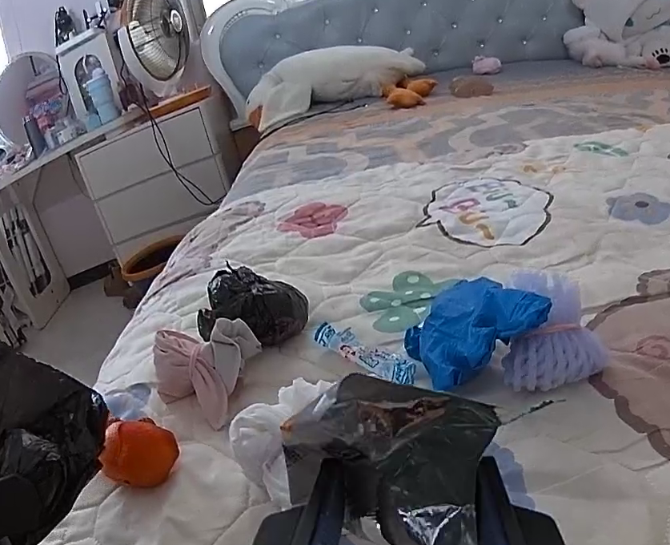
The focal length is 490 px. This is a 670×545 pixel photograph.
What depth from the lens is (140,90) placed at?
185.3 centimetres

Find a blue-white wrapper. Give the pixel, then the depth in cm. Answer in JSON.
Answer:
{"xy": [363, 352], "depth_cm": 33.7}

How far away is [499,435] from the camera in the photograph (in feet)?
0.800

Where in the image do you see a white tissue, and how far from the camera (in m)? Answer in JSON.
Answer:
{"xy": [263, 432], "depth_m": 0.229}

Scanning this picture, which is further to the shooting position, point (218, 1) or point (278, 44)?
point (218, 1)

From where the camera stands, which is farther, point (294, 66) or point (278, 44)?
point (278, 44)

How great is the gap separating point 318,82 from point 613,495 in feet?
5.629

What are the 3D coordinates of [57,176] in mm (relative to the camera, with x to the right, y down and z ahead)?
(-1457, -541, 2250)

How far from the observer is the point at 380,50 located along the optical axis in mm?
1700

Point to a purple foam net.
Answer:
(551,348)

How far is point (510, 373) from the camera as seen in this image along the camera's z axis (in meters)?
0.268

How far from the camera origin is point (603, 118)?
928 mm

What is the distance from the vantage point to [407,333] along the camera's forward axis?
339 mm

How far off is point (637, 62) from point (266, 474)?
207.8 centimetres

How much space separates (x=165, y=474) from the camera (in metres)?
0.267

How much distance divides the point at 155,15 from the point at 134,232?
89.6cm

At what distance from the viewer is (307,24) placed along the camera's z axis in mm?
1866

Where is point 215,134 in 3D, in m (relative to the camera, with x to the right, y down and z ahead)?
(-0.478, -0.550, 1.860)

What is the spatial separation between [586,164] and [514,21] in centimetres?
161.6

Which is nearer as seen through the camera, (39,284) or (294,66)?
(294,66)

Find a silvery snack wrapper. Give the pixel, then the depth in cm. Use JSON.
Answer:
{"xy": [399, 436], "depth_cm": 10.9}
